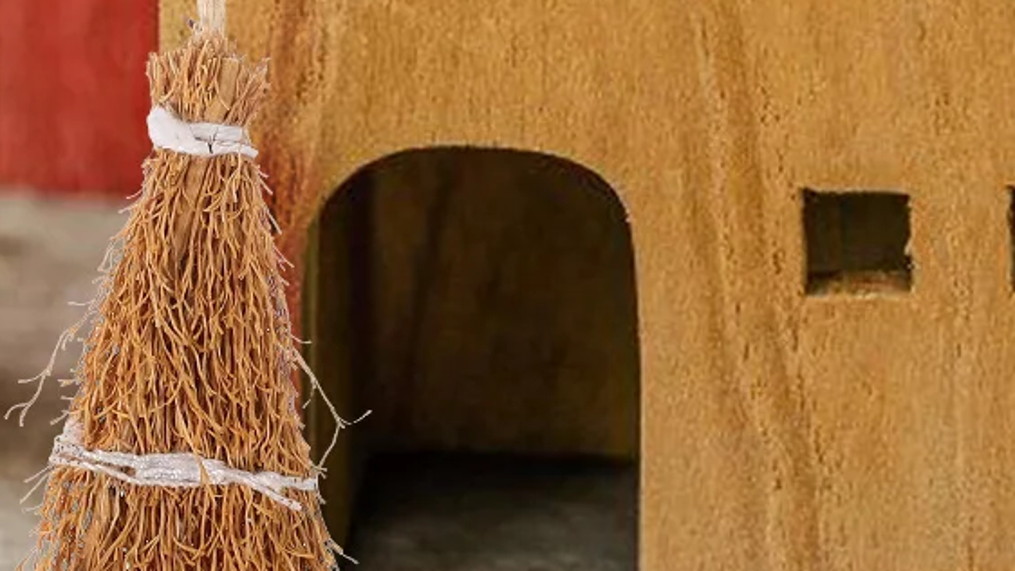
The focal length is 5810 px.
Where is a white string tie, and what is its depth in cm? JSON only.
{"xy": [179, 470], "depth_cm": 49.2}
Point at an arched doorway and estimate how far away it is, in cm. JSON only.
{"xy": [483, 389], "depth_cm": 57.0}
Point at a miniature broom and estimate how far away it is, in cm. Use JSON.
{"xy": [195, 400], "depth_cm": 49.4}
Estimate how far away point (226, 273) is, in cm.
49.5
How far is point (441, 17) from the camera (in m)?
0.506
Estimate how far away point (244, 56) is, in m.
0.505
